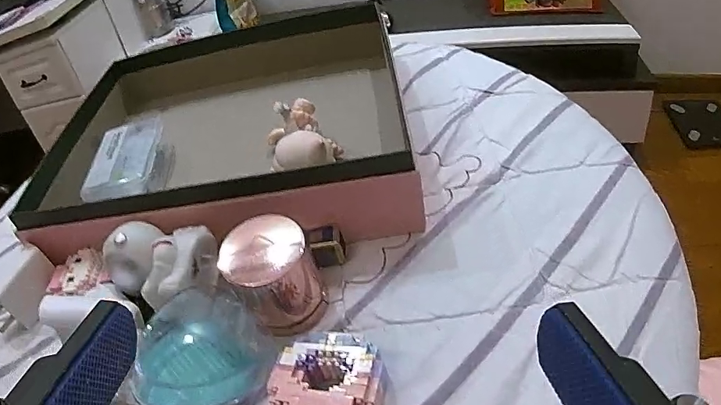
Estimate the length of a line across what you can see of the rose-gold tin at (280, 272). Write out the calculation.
Physical size ≈ 3.9 cm
Edge pixels: (235, 290), (312, 261)
Size in the image = √((312 - 235)² + (290 - 261)²) = 82 px
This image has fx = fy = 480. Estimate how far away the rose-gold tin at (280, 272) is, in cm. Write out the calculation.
Distance from the camera = focal length × physical size / size in the image = 480 × 3.9 / 82 = 22.8 cm
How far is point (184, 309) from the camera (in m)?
0.23
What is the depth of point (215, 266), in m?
0.26
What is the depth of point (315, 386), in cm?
20.1
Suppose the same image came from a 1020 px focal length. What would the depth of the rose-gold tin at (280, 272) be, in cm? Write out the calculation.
Distance from the camera = focal length × physical size / size in the image = 1020 × 3.9 / 82 = 48.5 cm
